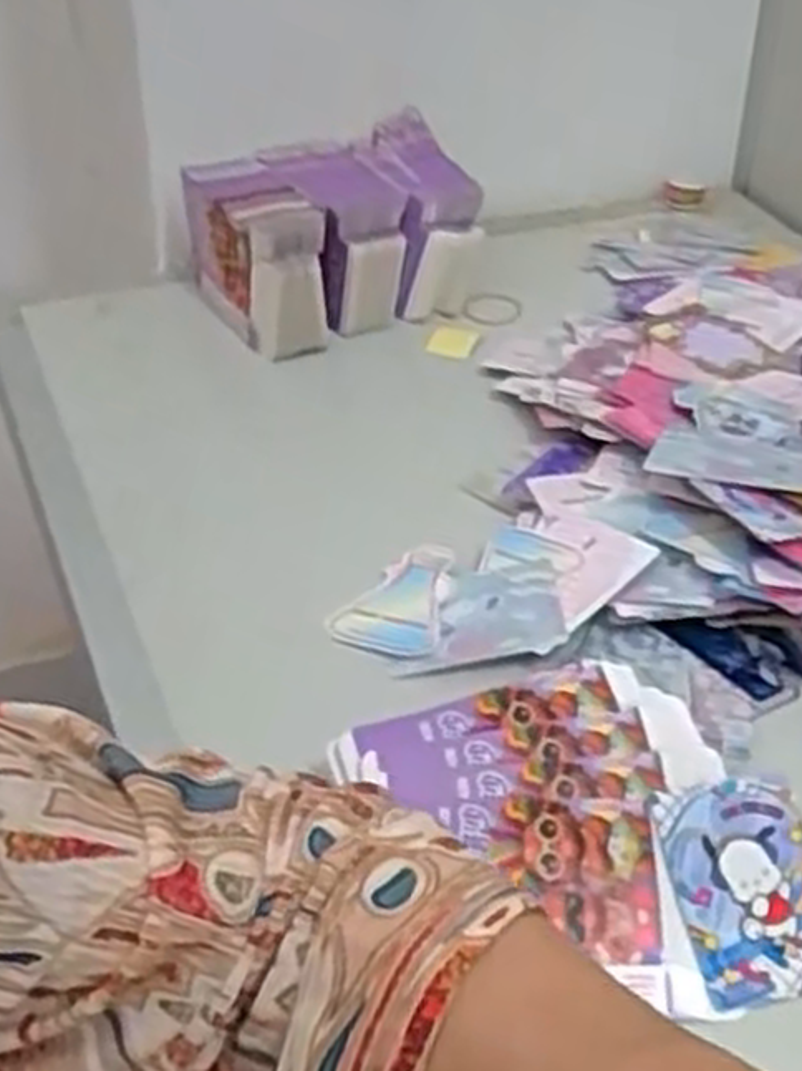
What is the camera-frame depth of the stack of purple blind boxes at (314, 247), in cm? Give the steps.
Edges: (195, 274), (483, 197)
Actual span parallel to the image plane ≈ 20.8 cm
Span in the image = √((483 - 195)² + (274 - 197)²) = 298 px
Focal length ≈ 1310 px
Depth = focal length × actual span / span in the image = 1310 × 20.8 / 298 = 91.4 cm
